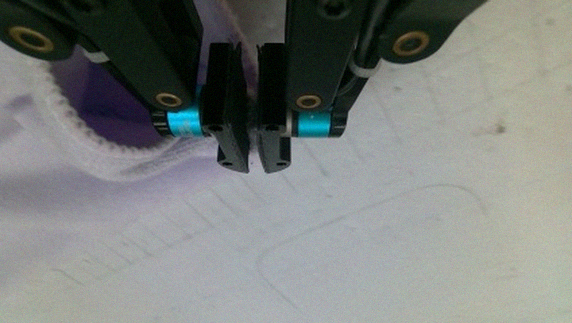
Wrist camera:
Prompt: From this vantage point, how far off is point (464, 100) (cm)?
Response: approximately 12 cm

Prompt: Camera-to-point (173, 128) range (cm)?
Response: approximately 8 cm

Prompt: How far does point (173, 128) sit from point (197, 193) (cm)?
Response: approximately 9 cm

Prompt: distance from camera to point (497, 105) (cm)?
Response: approximately 12 cm

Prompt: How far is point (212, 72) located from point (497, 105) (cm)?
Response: approximately 12 cm

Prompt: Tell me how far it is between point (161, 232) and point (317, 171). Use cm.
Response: approximately 11 cm

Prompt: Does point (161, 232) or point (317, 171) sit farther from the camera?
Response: point (161, 232)

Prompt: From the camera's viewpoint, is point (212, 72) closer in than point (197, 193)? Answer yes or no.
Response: yes

